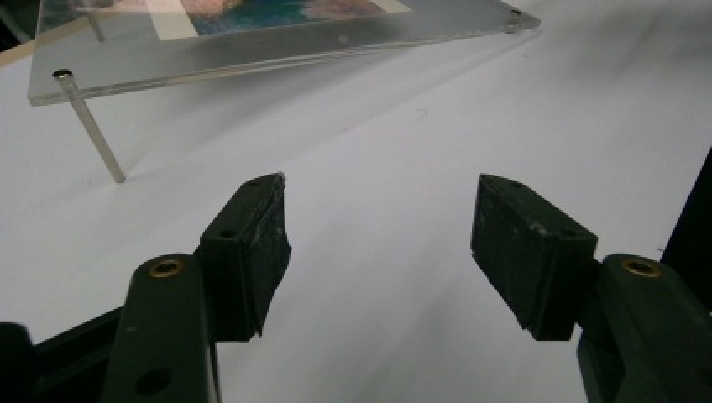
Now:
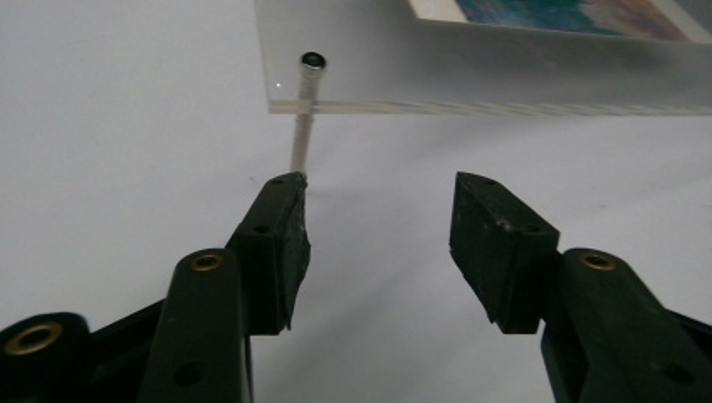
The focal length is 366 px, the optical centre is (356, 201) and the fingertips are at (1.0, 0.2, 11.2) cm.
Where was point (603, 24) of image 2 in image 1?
[315, 16]
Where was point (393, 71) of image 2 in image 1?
[146, 71]
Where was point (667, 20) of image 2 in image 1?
[373, 5]
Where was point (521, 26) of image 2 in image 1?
[242, 30]
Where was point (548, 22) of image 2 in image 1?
[267, 24]
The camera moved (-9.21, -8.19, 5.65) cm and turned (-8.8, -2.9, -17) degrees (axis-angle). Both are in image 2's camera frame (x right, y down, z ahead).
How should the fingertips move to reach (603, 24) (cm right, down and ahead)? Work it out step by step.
Match in image 1: (315, 16)
Lens distortion: small
Corrected for the turn = (315, 16) rotated by (8.8, 2.9, 17) degrees = (400, -62)
Parallax in x = 400 - 603 = -203 px
Pixels from centre = 400 - 356 = 44 px
Depth = (focal length × move right - pixels from centre × move ahead) / parallax = (366 × (-9.21) - 44 × 5.65) / (-203) = (-3370.86 - 248.6) / (-203) = -3619.46 / (-203) = 17.8 cm
Right of the camera ≈ 12.2 cm
Down from the camera ≈ -8.7 cm
From the fingertips = (right, down, depth) - fingertips = (12.2, -8.7, 17.8) - (1.0, 0.2, 11.2) = (11.2, -8.9, 6.6) cm
Between the fingers? no
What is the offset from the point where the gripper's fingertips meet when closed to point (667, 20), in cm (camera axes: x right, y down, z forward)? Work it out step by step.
Match in image 1: (373, 5)
Lens distortion: small
Corrected for the turn = (373, 5) rotated by (8.8, 2.9, 17) degrees = (466, -57)
Parallax in x = 466 - 667 = -201 px
Pixels from centre = 466 - 356 = 110 px
Depth = (focal length × move right - pixels from centre × move ahead) / parallax = (366 × (-9.21) - 110 × 5.65) / (-201) = (-3370.86 - 621.5) / (-201) = -3992.36 / (-201) = 19.9 cm
Right of the camera ≈ 17.1 cm
Down from the camera ≈ -9.9 cm
From the fingertips = (right, down, depth) - fingertips = (17.1, -9.9, 19.9) - (1.0, 0.2, 11.2) = (16.1, -10.1, 8.7) cm
Between the fingers? no
